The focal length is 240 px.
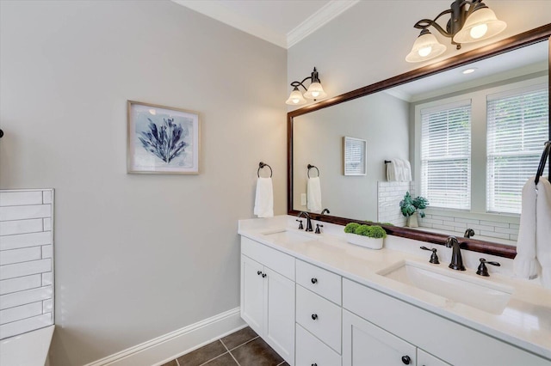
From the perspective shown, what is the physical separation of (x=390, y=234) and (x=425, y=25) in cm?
126

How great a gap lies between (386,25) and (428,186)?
1.10m

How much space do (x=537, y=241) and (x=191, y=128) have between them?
198 cm

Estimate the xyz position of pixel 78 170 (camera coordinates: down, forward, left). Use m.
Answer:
(-0.08, 1.46, 1.19)

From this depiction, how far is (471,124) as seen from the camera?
1273mm

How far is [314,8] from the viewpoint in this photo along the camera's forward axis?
76.5 inches

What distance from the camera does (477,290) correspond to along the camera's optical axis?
1.10m

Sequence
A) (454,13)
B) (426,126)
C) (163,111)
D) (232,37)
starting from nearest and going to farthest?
(454,13) → (426,126) → (163,111) → (232,37)

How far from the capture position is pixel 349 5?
1.80 m

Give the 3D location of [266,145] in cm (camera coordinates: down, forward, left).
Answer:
(-35, 228, 9)

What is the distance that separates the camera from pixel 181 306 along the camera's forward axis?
183cm

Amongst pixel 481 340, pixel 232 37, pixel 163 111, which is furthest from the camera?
pixel 232 37

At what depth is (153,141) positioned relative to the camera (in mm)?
1690

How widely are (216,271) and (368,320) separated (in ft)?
4.22

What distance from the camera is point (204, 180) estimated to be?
193 centimetres

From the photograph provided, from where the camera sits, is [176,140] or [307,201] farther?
[307,201]

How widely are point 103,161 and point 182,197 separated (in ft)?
1.78

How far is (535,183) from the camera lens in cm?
91

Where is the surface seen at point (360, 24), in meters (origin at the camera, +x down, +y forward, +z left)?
(-1.16, 1.76, -0.62)

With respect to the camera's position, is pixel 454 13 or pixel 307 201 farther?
pixel 307 201

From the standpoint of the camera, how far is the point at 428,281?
4.18 ft

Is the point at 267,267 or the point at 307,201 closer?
the point at 267,267

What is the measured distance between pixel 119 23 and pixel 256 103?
1110 millimetres
